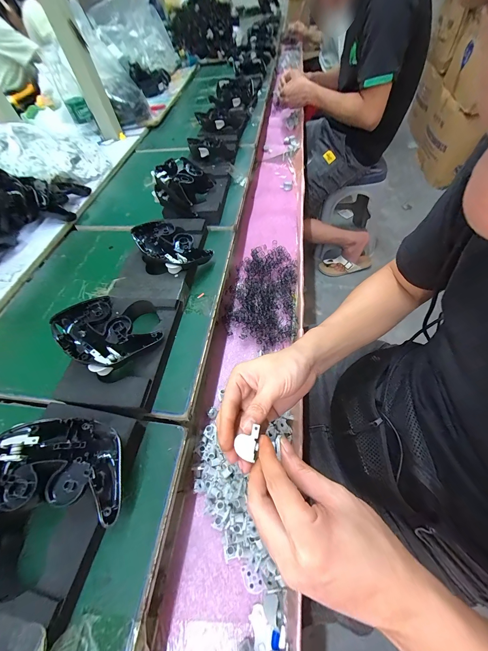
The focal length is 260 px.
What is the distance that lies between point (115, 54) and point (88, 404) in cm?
156.1

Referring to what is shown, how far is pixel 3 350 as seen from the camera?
43.3 cm

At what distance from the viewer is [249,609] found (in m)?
0.304

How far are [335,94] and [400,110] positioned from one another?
30.7 cm

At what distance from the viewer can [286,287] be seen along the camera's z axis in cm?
56.6

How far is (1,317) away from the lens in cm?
46.8

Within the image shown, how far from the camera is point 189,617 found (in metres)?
0.302

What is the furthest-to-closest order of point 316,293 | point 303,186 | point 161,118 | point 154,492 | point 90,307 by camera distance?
point 316,293 → point 161,118 → point 303,186 → point 90,307 → point 154,492

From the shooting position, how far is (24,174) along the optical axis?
0.653 metres

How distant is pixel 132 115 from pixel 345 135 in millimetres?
815

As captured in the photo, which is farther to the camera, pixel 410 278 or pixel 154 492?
pixel 410 278

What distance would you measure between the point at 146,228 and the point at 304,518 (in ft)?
1.612

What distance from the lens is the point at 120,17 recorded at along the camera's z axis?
110.2 centimetres

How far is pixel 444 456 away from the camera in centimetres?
30.0

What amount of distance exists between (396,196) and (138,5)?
5.533 feet

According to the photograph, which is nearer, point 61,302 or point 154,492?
point 154,492

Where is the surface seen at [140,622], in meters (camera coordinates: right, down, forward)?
(-0.096, 0.274, 0.239)

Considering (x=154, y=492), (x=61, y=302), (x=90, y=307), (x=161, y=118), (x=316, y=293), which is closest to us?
(x=154, y=492)

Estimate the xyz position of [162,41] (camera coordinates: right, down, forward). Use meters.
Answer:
(-0.433, -1.505, 1.372)

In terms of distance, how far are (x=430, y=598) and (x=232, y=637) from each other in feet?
0.813

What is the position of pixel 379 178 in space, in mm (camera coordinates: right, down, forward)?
(632, -685, 1209)

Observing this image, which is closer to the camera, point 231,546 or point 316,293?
point 231,546

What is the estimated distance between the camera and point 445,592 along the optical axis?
18.3 centimetres
